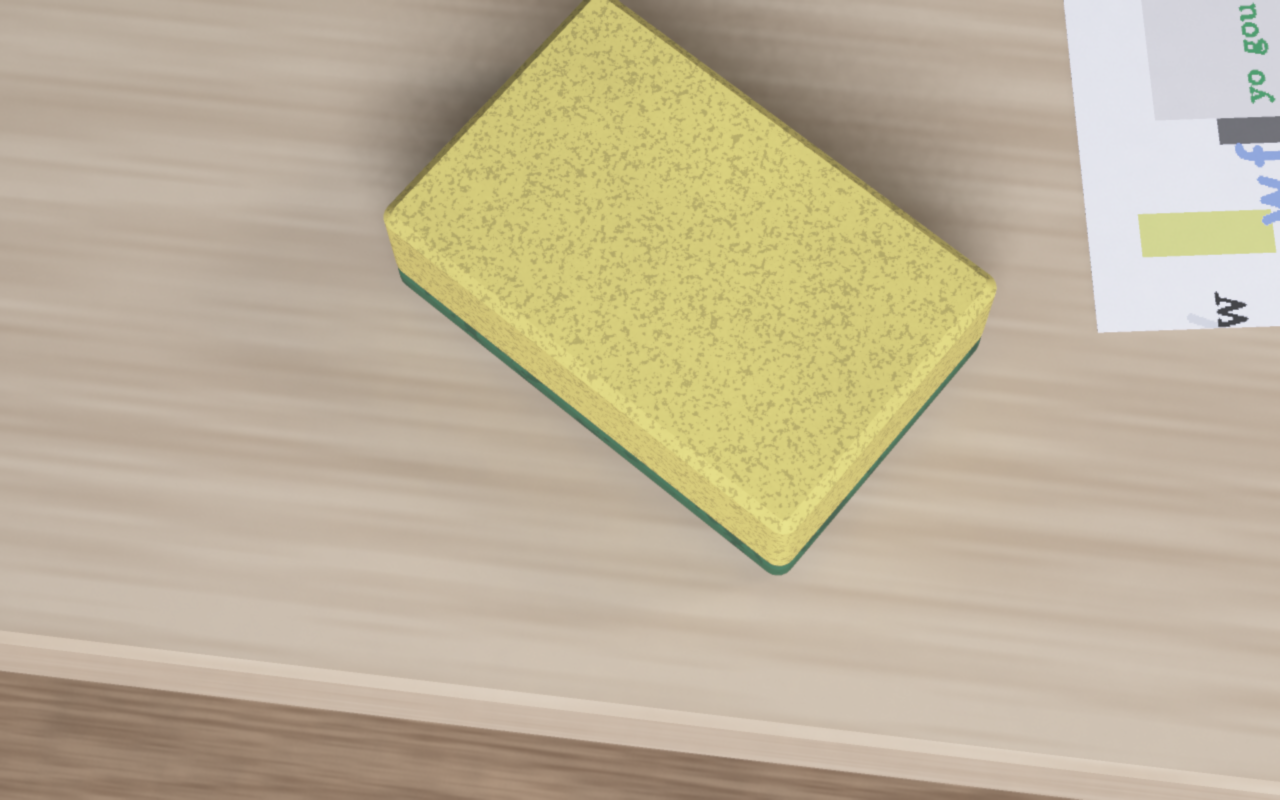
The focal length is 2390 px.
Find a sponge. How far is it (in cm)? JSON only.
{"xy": [689, 279], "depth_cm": 43.6}
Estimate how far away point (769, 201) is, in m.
0.440
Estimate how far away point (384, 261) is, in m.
0.471
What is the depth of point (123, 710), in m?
1.336
